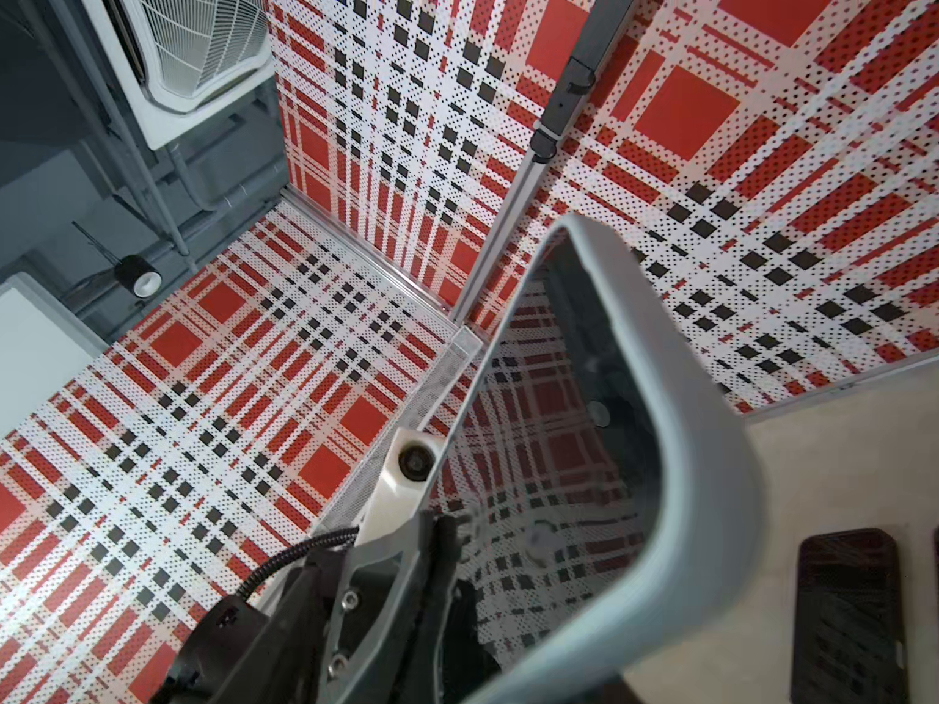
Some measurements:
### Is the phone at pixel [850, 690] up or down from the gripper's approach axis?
down

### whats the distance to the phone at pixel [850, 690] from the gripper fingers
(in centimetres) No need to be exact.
approximately 43 centimeters

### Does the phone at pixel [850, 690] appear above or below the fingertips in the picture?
below

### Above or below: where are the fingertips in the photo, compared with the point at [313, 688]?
above

